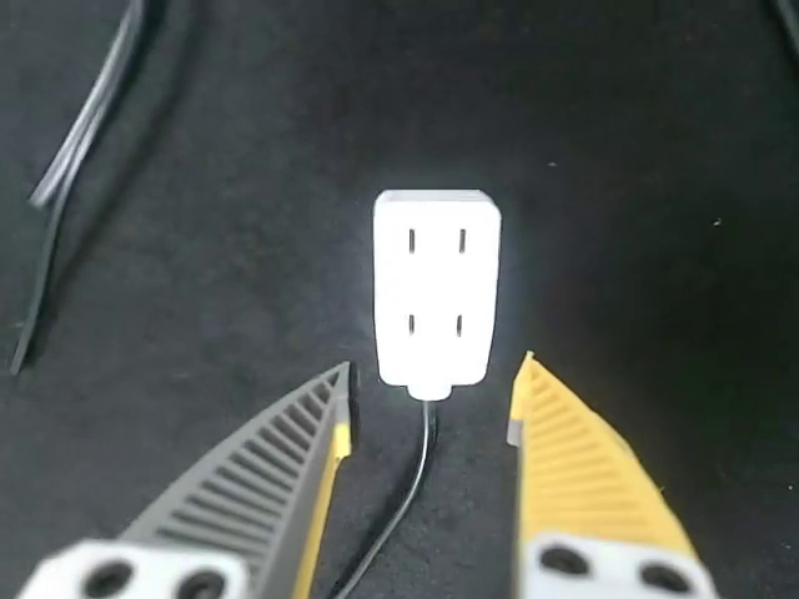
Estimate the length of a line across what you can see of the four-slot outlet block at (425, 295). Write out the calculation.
Physical size ≈ 2.9 cm
Edges: (375, 295), (495, 295)
Apparent size = 495 − 375 = 120 px
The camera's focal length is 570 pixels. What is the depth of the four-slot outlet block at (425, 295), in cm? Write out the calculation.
Distance = focal length × physical size / apparent size = 570 × 2.9 / 120 = 13.8 cm
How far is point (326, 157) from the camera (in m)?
0.147
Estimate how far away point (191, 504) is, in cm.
8.6
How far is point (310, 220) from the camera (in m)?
0.153
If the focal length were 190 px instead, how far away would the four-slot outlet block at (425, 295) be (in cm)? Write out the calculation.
Distance = focal length × physical size / apparent size = 190 × 2.9 / 120 = 4.6 cm
